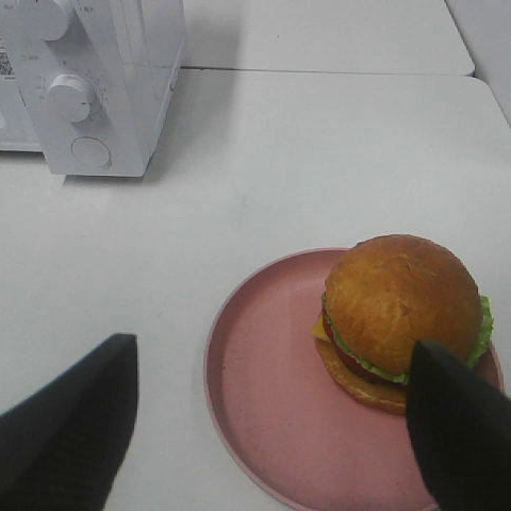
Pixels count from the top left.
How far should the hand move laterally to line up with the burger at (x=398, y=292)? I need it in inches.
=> right by 3.0 in
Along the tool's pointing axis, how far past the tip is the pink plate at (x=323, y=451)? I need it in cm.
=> 17.1 cm
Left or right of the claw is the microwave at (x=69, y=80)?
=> left
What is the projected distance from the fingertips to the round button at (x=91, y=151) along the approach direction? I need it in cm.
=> 40.1 cm
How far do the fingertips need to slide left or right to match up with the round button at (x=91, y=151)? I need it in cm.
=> left by 16.9 cm
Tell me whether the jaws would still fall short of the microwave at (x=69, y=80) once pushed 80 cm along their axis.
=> no
